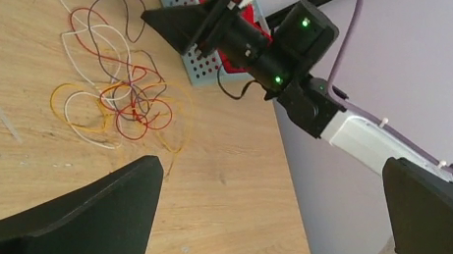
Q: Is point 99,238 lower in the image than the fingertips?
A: Yes
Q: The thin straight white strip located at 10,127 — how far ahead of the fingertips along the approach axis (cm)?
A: About 18 cm
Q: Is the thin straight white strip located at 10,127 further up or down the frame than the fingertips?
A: Up
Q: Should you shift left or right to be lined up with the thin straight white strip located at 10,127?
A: Left
